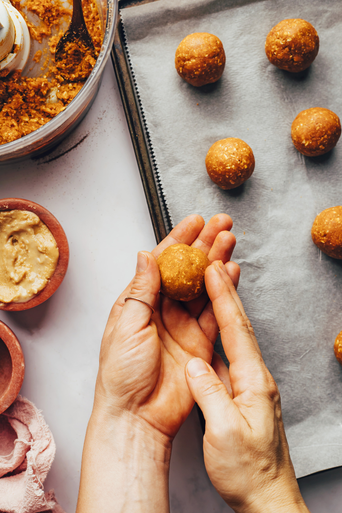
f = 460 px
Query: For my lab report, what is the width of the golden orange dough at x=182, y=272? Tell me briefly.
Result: The real-world width of the golden orange dough at x=182, y=272 is close to 0.039 m.
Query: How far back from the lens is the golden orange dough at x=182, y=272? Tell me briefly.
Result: The golden orange dough at x=182, y=272 sits 0.310 m from the camera.
